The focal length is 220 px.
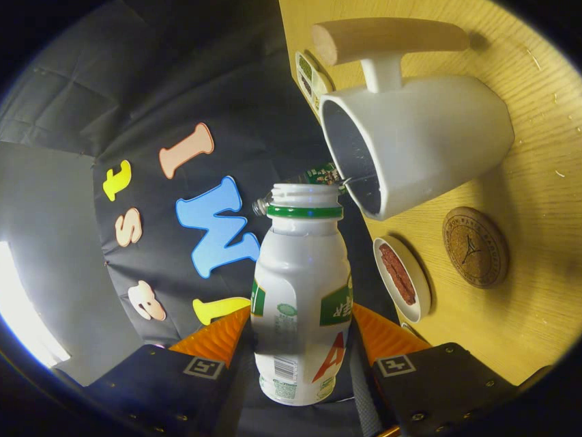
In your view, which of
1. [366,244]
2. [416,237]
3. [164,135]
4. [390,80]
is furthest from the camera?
[164,135]

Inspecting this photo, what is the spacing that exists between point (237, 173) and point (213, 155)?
14.5cm

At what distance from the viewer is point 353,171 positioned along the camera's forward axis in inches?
6.60

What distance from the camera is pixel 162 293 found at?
0.817 meters

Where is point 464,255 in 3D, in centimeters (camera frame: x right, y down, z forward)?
(19.2, 4.8, 19.0)

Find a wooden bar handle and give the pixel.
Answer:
[398,39]

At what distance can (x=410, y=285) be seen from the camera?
0.347 metres

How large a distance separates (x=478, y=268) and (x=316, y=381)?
0.202 m

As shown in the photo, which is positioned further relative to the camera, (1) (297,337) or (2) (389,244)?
(2) (389,244)

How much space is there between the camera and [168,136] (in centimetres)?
84.3

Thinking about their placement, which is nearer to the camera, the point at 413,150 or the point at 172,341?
the point at 413,150

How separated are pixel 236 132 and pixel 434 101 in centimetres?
82.6

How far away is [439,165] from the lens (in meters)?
0.096

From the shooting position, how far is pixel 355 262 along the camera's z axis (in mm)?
682

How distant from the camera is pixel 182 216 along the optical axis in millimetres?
814

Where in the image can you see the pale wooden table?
(550,167)

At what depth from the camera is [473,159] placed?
0.315 ft

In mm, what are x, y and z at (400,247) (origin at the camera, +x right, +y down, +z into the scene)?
(188, 58, 350)

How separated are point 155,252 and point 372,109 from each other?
3.262ft

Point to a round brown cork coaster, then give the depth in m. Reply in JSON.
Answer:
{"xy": [475, 247], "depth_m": 0.167}
